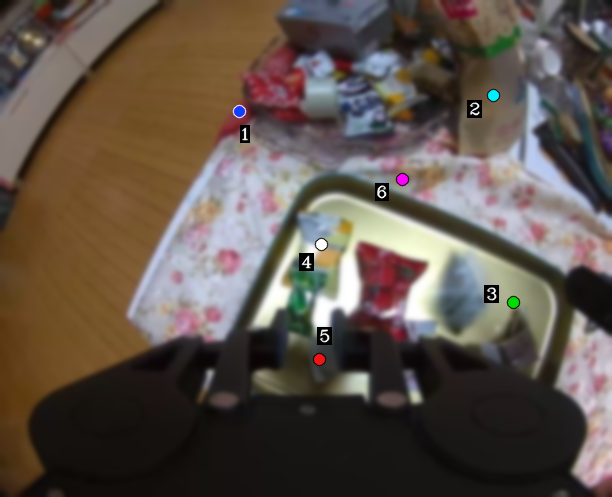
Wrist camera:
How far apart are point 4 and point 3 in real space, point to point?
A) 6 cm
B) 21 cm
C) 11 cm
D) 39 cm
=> B) 21 cm
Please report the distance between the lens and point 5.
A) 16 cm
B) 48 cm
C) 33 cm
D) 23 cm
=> D) 23 cm
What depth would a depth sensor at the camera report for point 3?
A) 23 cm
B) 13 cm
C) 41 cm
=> A) 23 cm
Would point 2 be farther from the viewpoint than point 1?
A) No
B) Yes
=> A) No
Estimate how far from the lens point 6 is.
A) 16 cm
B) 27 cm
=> B) 27 cm
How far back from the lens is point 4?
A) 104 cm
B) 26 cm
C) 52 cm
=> B) 26 cm
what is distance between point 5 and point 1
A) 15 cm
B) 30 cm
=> B) 30 cm
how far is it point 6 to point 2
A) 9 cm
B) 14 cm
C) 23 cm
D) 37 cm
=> B) 14 cm
